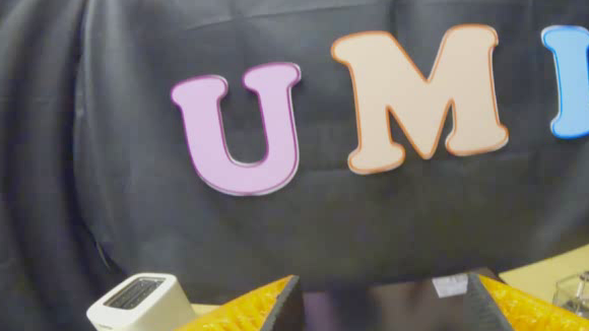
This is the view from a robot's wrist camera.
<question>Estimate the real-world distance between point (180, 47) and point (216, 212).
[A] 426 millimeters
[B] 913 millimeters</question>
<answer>[A] 426 millimeters</answer>
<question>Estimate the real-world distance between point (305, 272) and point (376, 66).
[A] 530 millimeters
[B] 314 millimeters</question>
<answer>[A] 530 millimeters</answer>
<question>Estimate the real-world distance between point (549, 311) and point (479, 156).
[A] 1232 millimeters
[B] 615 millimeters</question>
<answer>[B] 615 millimeters</answer>
